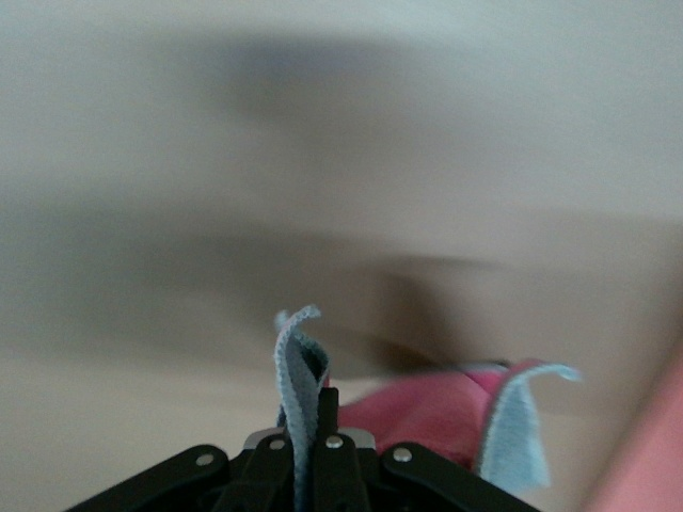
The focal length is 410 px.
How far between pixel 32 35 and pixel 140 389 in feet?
0.752

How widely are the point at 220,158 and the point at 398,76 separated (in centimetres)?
10.2

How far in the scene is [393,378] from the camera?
0.288 metres

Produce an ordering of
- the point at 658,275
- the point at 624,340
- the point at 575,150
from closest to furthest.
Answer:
the point at 575,150 → the point at 658,275 → the point at 624,340

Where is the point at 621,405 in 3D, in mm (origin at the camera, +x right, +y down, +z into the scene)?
(196, 105, 289)

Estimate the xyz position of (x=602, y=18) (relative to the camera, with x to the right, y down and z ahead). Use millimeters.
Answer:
(118, -109, 187)

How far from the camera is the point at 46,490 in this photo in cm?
35.8

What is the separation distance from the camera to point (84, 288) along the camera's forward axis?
0.867 ft

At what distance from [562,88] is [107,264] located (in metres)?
0.275

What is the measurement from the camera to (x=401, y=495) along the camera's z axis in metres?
0.105

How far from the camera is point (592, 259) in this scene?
0.240 m

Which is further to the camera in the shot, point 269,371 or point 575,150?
point 269,371

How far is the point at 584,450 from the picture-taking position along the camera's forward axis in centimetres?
31.0

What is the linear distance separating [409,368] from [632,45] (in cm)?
21.7

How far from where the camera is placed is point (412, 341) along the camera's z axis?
0.273 metres

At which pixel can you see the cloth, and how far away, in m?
[294,363], 0.139 m

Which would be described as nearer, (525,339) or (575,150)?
(575,150)

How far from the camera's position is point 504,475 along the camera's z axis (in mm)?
204
